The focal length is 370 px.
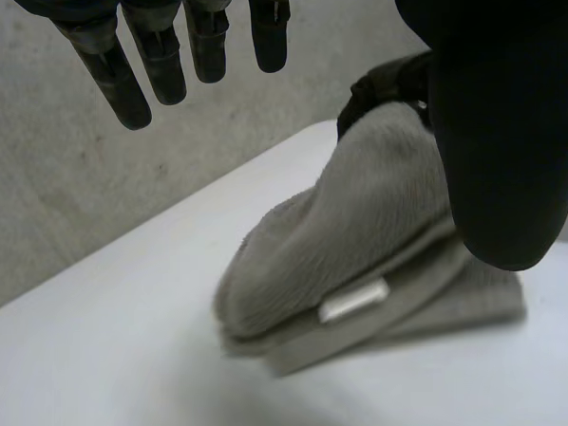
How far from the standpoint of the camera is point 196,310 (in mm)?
369

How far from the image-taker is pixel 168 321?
0.368 m

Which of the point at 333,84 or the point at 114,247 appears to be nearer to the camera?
the point at 114,247

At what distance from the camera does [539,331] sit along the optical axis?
0.758 feet

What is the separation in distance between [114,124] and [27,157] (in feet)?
0.475

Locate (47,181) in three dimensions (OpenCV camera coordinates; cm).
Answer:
(-37.5, -5.0, 58.3)

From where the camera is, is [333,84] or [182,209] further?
[333,84]

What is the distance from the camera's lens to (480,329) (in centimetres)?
24.7

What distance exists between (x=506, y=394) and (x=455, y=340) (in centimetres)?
4.5

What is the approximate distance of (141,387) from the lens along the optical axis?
298mm

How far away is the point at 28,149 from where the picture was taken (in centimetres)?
56.1

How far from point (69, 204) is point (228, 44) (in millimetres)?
449

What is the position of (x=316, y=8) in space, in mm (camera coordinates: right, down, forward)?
(84, -523, 944)

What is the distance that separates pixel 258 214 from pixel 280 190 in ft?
0.254

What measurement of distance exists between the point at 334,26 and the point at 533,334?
0.961 metres

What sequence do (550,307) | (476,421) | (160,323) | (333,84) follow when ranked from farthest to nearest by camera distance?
(333,84)
(160,323)
(550,307)
(476,421)

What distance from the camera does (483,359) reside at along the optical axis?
22.8 cm

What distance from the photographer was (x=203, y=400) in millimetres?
266

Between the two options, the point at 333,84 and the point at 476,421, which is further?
the point at 333,84

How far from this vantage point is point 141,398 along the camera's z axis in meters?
0.286

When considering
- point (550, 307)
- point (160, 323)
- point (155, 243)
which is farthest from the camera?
point (155, 243)

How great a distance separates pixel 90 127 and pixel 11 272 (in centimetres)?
25.8

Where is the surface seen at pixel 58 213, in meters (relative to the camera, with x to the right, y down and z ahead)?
(-0.365, 0.002, 0.597)
